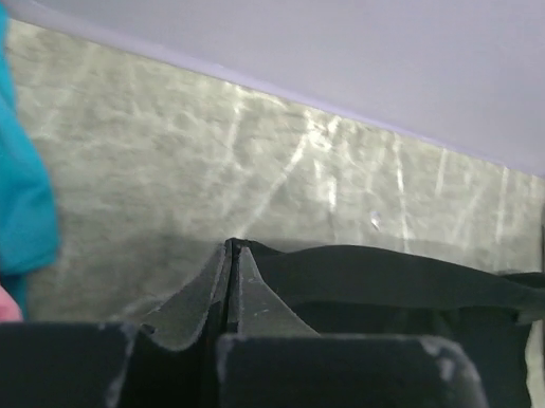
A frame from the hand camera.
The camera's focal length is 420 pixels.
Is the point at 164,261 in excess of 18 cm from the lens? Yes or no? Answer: Yes.
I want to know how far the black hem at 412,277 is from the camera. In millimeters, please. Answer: 368 mm.
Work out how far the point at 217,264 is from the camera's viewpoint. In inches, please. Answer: 4.8 in.
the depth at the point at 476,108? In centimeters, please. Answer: 37.6 cm.
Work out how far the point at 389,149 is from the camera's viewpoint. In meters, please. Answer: 0.422 m.
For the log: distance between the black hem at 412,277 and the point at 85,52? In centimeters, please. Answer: 30.9 cm.
